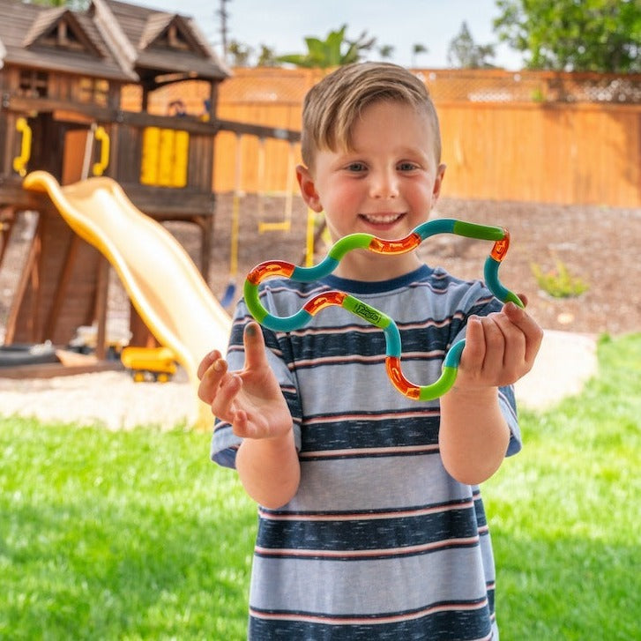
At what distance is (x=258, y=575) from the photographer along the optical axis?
158 centimetres

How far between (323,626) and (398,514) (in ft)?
0.72

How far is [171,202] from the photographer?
1013cm

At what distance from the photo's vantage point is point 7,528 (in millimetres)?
3646

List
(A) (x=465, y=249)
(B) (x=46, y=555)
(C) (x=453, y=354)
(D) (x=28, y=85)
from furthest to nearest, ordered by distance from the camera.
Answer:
1. (A) (x=465, y=249)
2. (D) (x=28, y=85)
3. (B) (x=46, y=555)
4. (C) (x=453, y=354)

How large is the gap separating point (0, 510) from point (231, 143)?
669 inches

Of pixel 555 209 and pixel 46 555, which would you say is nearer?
pixel 46 555

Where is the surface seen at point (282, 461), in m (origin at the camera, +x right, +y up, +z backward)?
(-0.06, -0.22, -1.48)

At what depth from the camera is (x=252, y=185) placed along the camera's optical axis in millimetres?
20312

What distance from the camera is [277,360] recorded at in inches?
61.9

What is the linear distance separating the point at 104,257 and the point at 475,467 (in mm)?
7647

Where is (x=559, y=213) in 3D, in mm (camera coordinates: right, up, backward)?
(4849, 2165, -18953)

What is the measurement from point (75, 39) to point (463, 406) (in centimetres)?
960

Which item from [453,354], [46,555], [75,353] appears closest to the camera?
[453,354]

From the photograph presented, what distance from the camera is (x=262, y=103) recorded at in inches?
822

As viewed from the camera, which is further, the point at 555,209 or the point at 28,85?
the point at 555,209

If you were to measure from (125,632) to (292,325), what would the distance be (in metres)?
1.87

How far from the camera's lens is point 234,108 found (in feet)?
69.2

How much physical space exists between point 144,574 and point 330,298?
7.43ft

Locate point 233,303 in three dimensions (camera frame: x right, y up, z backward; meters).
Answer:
(-1.11, 0.21, -11.86)

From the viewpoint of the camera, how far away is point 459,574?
61.4 inches

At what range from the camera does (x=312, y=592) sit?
60.6 inches

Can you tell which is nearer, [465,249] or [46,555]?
[46,555]
